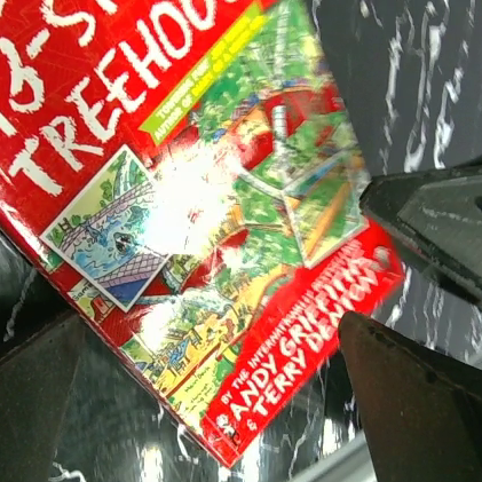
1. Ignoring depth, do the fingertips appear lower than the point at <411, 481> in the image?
No
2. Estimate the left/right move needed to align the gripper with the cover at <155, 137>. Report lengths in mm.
Left by 17 mm
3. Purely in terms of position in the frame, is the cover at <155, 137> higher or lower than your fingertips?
Higher
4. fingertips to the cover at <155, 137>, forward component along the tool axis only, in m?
0.034 m
